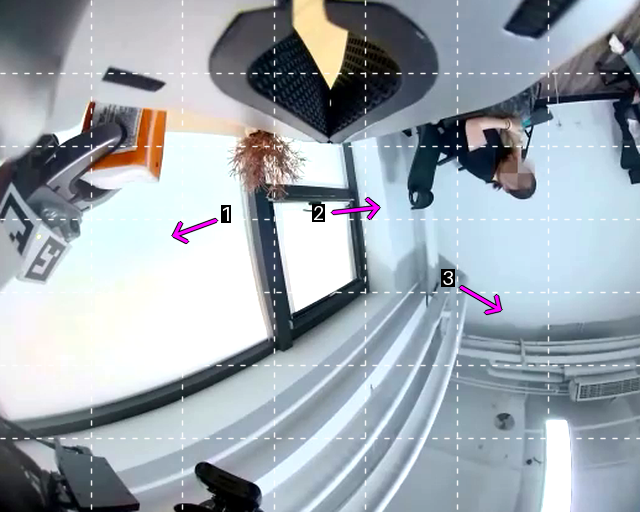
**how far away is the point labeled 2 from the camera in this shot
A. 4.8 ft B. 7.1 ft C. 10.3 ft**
A

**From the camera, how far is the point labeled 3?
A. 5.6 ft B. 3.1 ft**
A

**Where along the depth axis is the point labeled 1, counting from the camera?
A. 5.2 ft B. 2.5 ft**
B

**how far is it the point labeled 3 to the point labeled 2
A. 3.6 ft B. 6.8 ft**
B

